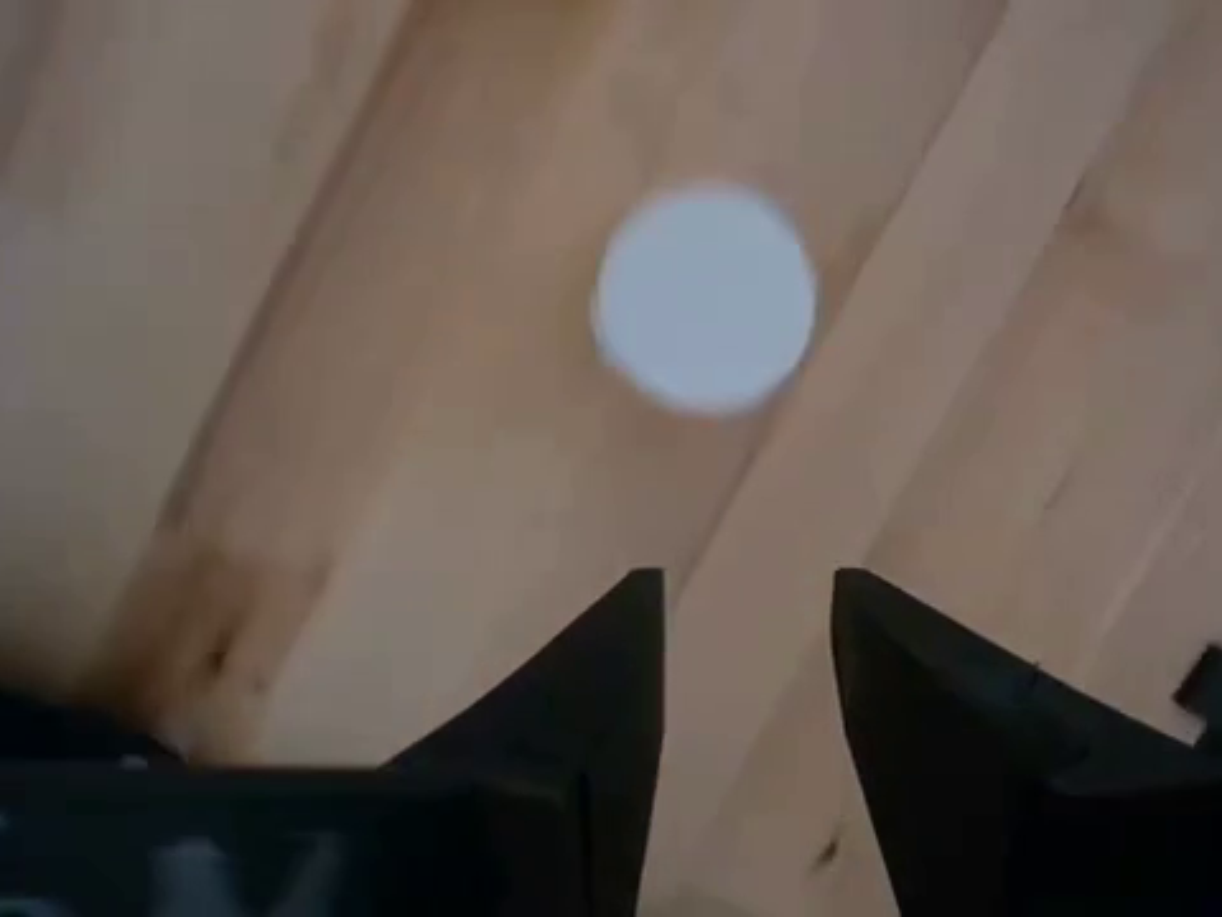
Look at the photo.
Q: Do you know how wide the white cap is?
A: 4.7 cm.
